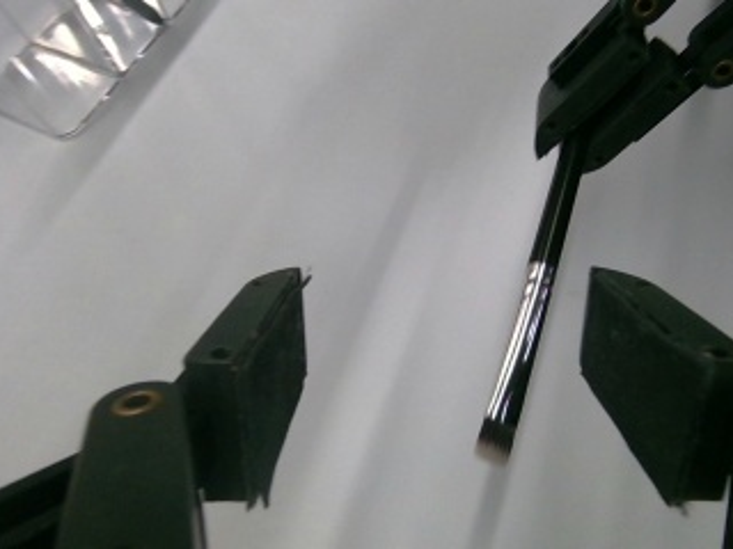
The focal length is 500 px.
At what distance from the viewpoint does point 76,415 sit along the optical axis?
0.638ft

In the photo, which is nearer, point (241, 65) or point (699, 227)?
point (699, 227)

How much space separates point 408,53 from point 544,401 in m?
0.18

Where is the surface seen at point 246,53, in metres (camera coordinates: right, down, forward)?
(-0.062, -0.115, 0.261)

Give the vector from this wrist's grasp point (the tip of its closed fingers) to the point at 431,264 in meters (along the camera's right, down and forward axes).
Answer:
(0.012, -0.012, 0.101)

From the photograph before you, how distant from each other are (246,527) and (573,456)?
12.2cm

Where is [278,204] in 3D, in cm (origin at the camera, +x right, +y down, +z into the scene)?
(-3.9, -3.1, 22.7)

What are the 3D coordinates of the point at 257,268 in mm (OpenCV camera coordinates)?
(-46, -2, 215)

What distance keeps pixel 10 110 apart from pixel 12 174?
2.9cm

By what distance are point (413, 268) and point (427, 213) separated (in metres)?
0.03

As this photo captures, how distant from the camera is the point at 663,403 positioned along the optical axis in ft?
0.24

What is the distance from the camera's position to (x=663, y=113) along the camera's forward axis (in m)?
0.13

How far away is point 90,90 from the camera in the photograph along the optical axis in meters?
0.24

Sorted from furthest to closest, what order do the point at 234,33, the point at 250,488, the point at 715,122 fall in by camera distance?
the point at 234,33 → the point at 715,122 → the point at 250,488

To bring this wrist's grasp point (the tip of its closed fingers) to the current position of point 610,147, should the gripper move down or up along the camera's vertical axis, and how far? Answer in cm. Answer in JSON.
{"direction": "up", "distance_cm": 4.5}

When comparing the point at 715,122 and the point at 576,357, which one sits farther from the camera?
the point at 715,122

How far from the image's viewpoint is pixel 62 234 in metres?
0.22

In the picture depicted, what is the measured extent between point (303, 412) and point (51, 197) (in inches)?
5.99

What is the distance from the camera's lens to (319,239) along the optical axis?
0.721ft

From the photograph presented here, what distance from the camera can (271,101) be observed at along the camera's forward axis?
0.25 metres

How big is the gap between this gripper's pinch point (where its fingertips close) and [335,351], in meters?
0.10

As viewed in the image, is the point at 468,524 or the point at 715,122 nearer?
the point at 468,524

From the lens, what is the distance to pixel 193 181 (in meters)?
0.23

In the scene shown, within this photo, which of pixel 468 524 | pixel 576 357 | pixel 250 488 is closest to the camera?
pixel 250 488

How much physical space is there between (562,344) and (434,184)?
90 mm

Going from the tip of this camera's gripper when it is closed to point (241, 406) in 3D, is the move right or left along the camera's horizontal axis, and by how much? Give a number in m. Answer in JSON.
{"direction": "left", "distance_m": 0.034}

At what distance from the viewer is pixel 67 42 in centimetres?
22.0
